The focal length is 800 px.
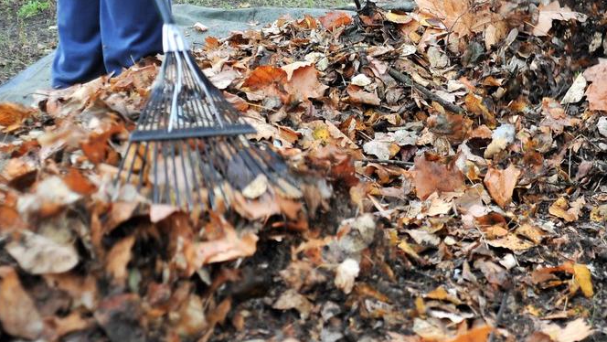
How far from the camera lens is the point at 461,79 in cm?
266

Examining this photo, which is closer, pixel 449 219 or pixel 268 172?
pixel 268 172

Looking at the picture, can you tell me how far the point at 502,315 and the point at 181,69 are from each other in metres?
0.85

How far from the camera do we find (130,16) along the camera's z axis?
2424 millimetres

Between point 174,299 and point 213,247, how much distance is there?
0.37ft

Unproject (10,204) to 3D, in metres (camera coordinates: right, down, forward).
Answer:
(-0.50, 0.05, 1.49)

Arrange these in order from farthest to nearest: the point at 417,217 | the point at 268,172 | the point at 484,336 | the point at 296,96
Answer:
the point at 296,96, the point at 417,217, the point at 268,172, the point at 484,336

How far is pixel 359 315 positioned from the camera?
156 centimetres

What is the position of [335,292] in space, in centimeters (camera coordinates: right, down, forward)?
(6, 23, 156)

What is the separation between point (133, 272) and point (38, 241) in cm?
16

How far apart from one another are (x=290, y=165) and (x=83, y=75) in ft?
3.84

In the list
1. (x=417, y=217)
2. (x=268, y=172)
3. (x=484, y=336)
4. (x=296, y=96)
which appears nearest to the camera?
(x=484, y=336)

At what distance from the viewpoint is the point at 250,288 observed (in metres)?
1.51

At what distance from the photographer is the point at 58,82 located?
2.69 meters

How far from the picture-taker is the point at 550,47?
261 centimetres

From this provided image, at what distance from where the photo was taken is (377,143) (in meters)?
2.32

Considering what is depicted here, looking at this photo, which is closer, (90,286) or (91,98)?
(90,286)

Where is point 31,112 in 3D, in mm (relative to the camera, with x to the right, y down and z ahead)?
(-681, -153, 2159)

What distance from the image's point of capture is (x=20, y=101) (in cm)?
271

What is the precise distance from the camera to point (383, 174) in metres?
2.16

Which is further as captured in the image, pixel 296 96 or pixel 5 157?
pixel 296 96

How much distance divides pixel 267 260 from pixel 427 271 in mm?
402

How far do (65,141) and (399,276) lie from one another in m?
0.74
